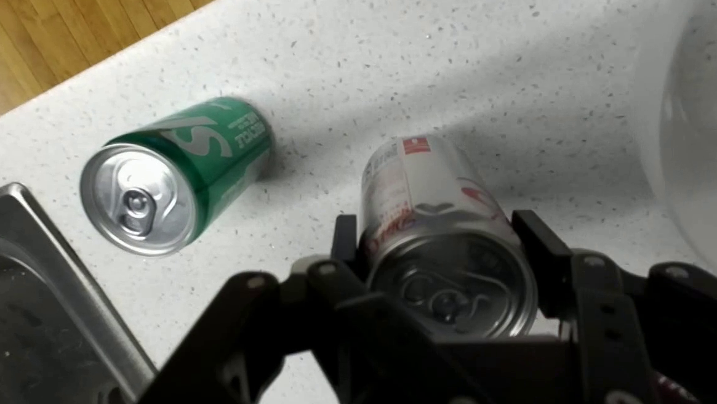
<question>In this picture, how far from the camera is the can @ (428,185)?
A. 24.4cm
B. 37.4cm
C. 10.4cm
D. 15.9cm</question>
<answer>D</answer>
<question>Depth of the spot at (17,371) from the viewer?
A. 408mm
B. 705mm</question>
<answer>A</answer>
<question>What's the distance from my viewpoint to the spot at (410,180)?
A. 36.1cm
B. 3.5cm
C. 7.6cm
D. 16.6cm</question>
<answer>D</answer>
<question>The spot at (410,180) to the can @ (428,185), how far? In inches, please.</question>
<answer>0.4in</answer>
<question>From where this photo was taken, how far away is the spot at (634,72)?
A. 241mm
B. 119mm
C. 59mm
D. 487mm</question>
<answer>A</answer>
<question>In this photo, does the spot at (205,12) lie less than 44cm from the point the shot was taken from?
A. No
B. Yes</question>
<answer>B</answer>
